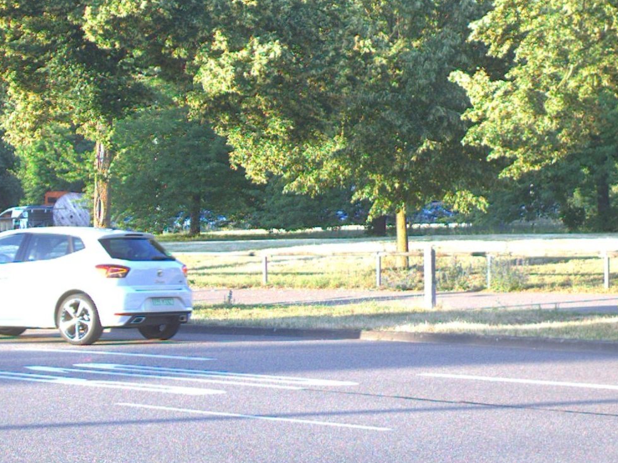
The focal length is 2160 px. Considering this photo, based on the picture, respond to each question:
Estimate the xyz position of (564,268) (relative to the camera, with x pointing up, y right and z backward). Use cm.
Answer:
(-68, 478, -4045)

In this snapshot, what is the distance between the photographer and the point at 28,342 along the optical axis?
26.6m

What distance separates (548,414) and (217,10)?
1675 cm

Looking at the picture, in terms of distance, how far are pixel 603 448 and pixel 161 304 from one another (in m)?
11.7

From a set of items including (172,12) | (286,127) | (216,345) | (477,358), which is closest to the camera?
(477,358)

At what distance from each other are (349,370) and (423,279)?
53.8 ft

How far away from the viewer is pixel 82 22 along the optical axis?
3318cm

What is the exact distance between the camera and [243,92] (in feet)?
106

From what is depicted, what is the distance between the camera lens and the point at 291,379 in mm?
20420

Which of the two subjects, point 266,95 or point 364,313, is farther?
point 266,95

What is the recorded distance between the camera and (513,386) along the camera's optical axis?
1976 cm

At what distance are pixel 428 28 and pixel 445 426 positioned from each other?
75.5 feet

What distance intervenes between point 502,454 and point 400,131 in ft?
80.3

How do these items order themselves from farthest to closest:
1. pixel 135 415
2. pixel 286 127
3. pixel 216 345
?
pixel 286 127, pixel 216 345, pixel 135 415

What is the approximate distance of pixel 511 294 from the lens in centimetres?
3563

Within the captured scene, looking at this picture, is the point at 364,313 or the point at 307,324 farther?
the point at 364,313

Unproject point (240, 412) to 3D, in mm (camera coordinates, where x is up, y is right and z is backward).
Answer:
(-1405, -528, -16811)

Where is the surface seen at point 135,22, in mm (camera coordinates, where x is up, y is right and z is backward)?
(3058, -2554, -31768)

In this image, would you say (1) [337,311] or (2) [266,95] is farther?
(2) [266,95]

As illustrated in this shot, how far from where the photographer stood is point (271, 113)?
1319 inches

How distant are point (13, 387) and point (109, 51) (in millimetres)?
14784

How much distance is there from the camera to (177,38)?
34.6 metres

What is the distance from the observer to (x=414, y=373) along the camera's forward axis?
21382 mm
